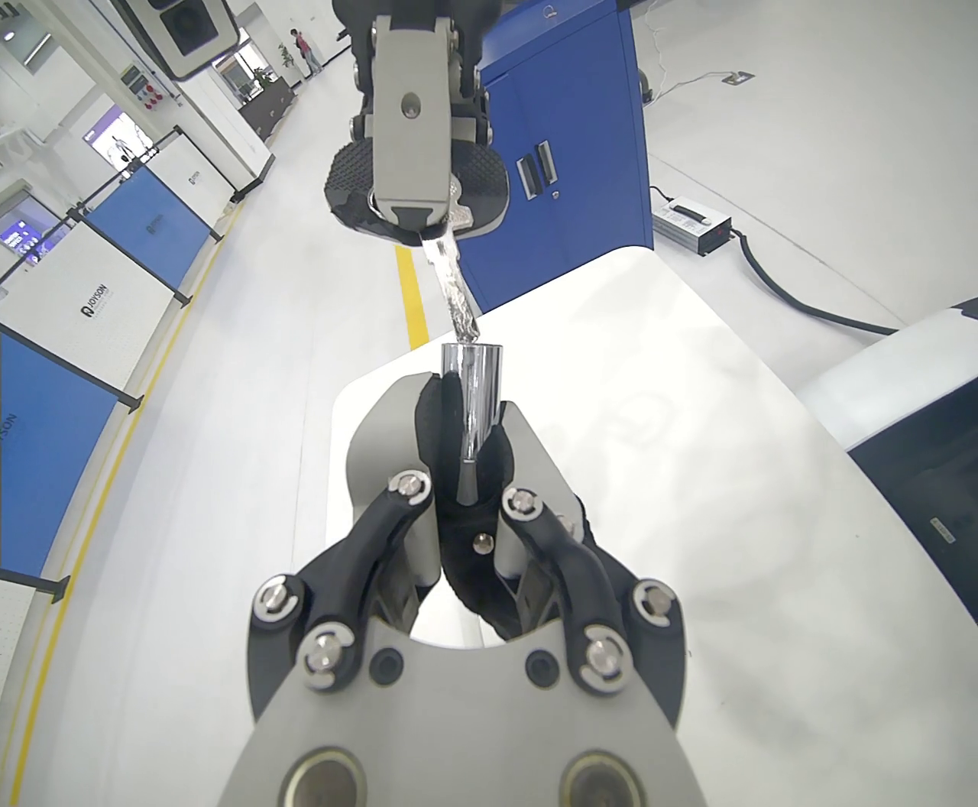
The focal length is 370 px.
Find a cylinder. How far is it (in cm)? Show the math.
Location: (477, 365)
Edge pixels: (471, 344), (471, 503)
Span in pixels = 503 − 344 = 159 px
Actual span ≈ 4.7 cm
Distance = focal length × actual span / span in pixels = 370 × 4.7 / 159 = 10.9 cm
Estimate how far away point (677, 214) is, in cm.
129.8
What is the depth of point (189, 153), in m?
4.294
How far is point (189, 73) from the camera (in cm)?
13.6
